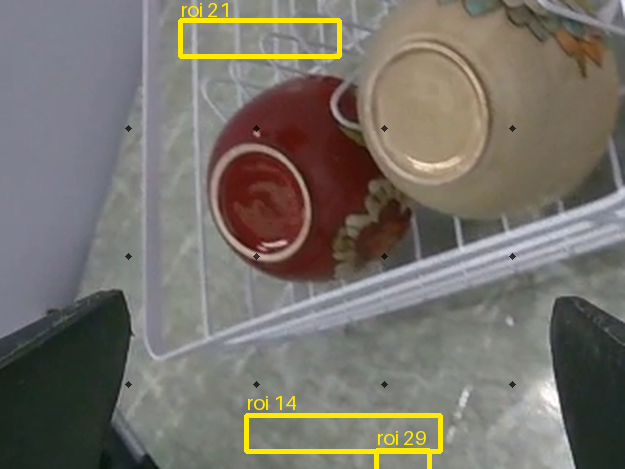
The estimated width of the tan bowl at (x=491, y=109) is 10.6 cm.
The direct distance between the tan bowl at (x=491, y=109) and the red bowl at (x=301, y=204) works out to 11.5 cm.
